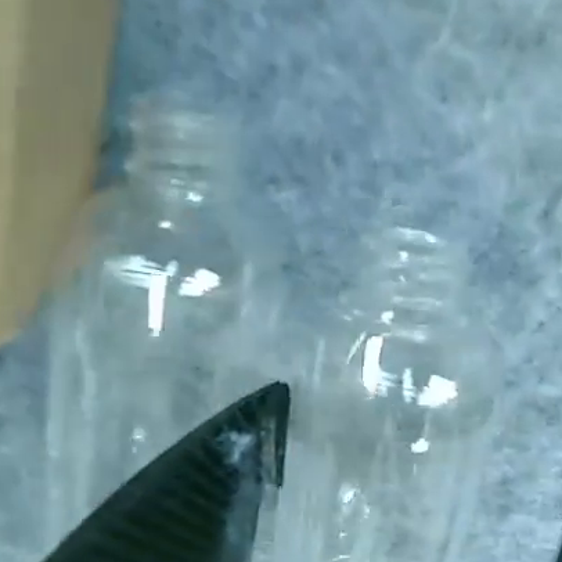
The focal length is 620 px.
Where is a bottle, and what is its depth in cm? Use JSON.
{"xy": [141, 314], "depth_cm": 14.0}
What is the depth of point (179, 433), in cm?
15.5
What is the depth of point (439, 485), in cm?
15.9
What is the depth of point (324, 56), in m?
0.116
